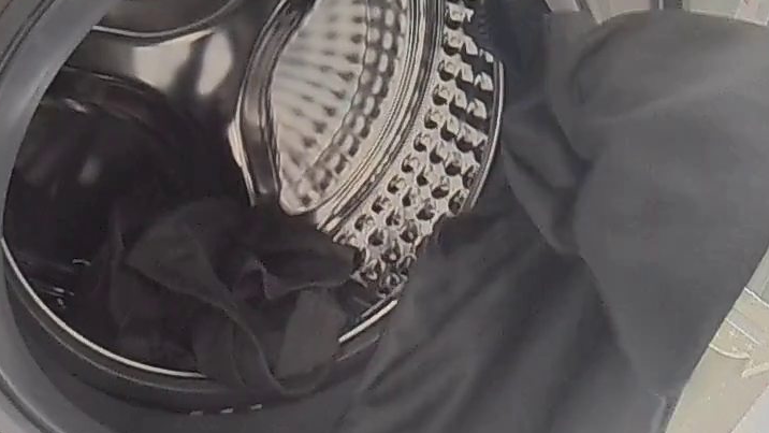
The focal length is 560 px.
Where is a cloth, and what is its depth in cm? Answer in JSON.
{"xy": [212, 286], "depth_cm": 34.9}
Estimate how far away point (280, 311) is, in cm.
36.9
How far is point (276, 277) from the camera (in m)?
0.397
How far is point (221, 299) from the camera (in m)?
0.343
